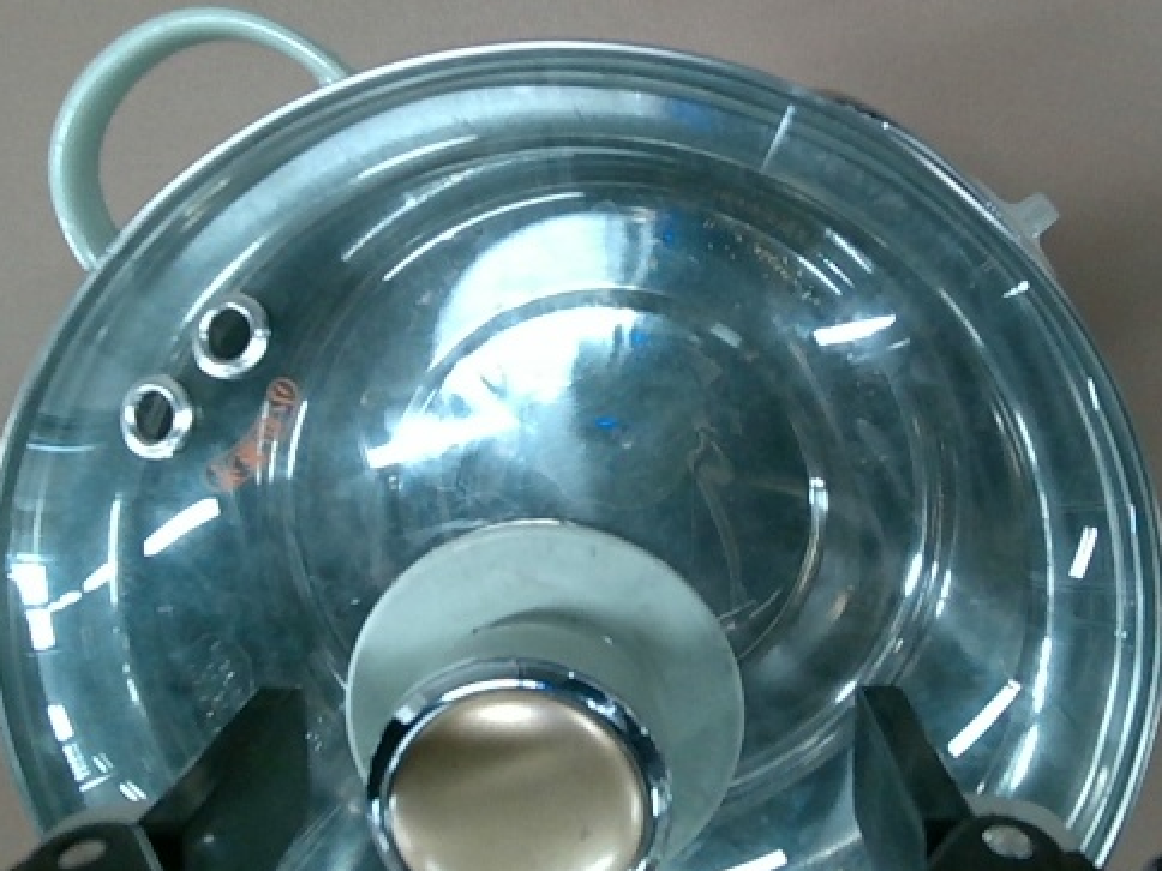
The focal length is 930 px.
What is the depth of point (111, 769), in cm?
20.3
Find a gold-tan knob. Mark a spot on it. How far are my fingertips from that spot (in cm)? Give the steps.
Where the fingertips would meet: at (582, 707), depth ~ 16.4 cm
Gold-tan knob: at (517, 800), depth ~ 13.3 cm
Ahead = object depth - fingertip depth = 13.3 - 16.4 = -3.1 cm
Right of the fingertips ~ -0.8 cm
Down from the fingertips ~ 0.2 cm
Distance = sqrt(ahead**2 + right**2 + down**2) = sqrt((-3.1)**2 + (-0.8)**2 + 0.2**2) = 3.2 cm
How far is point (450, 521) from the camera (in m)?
0.21
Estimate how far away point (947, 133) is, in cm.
30.6
